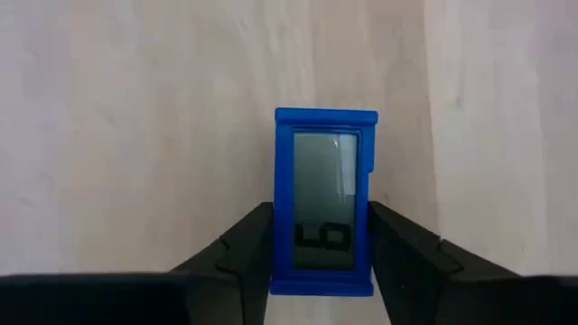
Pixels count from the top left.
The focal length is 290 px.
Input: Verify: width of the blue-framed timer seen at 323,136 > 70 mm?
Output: No
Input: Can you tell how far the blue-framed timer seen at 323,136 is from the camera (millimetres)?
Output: 98
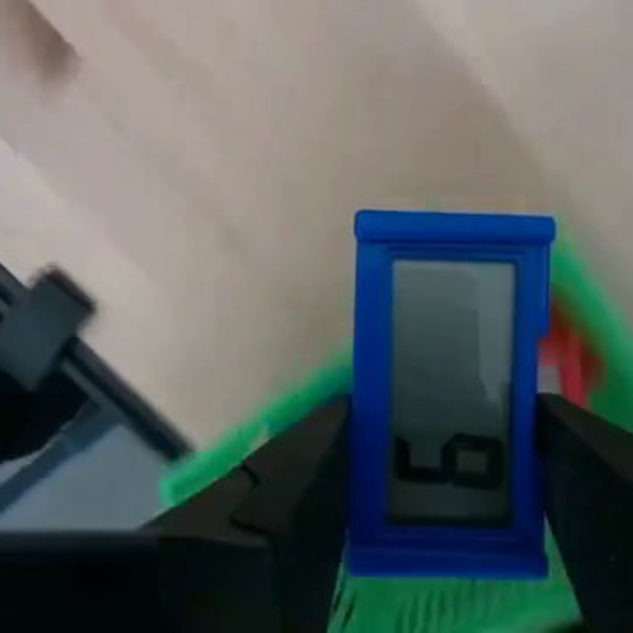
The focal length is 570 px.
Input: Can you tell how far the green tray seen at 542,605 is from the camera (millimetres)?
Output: 197
